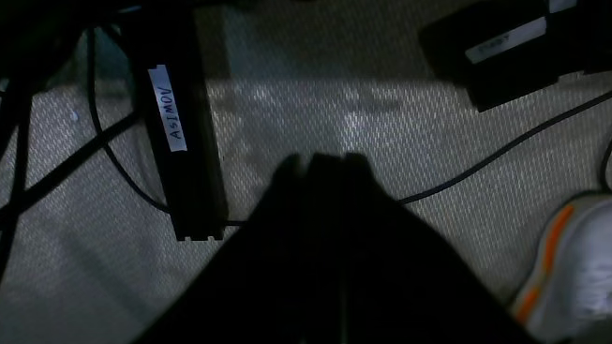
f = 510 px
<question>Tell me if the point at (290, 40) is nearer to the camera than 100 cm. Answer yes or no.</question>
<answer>yes</answer>
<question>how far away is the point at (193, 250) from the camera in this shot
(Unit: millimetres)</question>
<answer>622 mm</answer>
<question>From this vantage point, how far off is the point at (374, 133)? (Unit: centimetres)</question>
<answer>60.2 cm</answer>
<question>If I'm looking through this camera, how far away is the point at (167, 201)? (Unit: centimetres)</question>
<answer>59.4 cm</answer>
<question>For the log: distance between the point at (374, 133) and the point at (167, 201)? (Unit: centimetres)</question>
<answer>24.7 cm</answer>
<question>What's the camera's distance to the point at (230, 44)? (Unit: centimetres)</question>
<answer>55.8 cm</answer>
